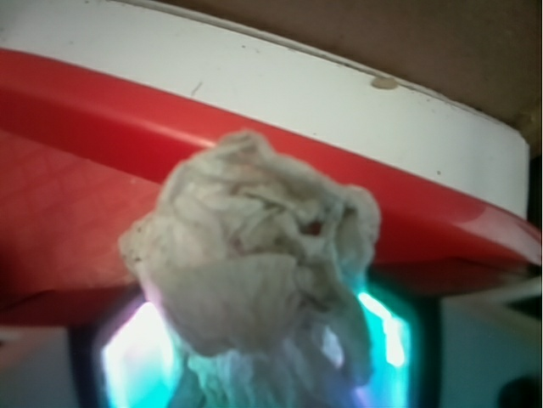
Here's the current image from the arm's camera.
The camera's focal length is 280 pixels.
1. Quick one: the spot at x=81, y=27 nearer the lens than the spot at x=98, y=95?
No.
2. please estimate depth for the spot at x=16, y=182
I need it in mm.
67
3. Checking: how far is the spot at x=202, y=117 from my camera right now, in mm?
58
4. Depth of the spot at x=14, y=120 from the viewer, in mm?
64
